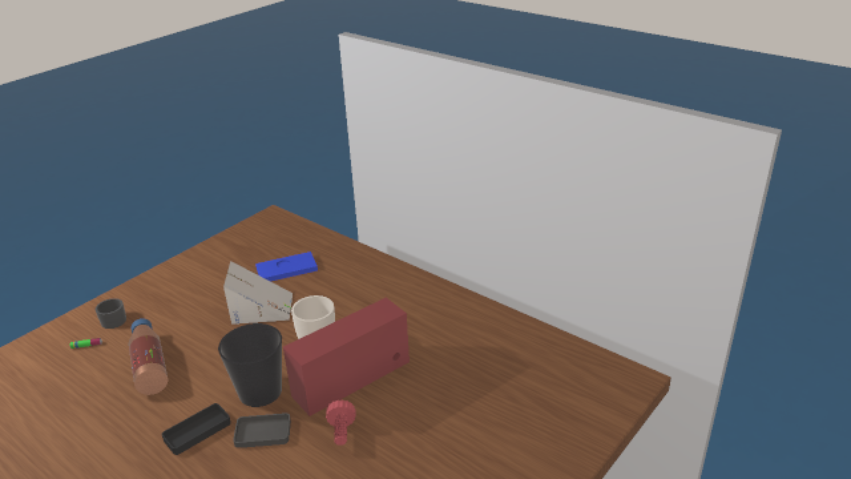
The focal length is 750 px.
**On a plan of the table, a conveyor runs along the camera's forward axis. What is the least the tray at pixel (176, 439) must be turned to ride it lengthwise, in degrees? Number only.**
49

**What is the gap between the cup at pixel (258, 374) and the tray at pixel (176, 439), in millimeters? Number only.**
28

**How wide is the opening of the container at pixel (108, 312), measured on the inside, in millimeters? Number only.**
36

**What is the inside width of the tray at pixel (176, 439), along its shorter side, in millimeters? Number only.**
36

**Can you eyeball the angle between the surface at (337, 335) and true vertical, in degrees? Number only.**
90

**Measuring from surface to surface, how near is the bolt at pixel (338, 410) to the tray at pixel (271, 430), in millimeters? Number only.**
51

